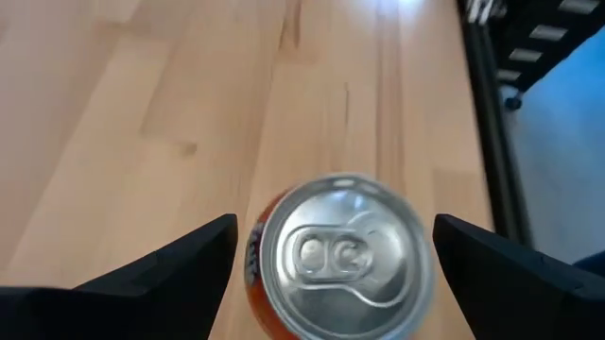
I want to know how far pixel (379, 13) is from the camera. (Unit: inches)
12.7 in from the camera.
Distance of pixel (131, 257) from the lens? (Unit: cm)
Pixel (131, 257) sits about 19.9 cm away.
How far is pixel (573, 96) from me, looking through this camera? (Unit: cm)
That's 139.7 cm.
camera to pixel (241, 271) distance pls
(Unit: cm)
The camera is 20.3 cm from pixel (241, 271).
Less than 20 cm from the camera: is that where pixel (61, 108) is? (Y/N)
N.
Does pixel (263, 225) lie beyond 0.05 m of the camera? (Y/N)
Y.
